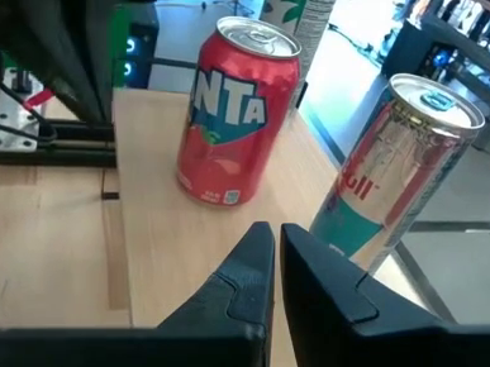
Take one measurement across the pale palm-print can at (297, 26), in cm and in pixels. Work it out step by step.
Physical span ≈ 5.4 cm
Edges: (260, 14), (322, 35)
Span in the image = sqrt((322 - 260)^2 + (35 - 14)^2) = 65 px
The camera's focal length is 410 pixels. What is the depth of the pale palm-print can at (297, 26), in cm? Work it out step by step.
Distance = focal length * physical span / span in the image = 410 * 5.4 / 65 = 34.1 cm
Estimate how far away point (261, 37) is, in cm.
24.9
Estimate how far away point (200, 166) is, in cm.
27.8
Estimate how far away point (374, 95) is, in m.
3.201
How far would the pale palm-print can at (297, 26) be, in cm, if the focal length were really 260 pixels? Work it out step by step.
Distance = focal length * physical span / span in the image = 260 * 5.4 / 65 = 21.6 cm
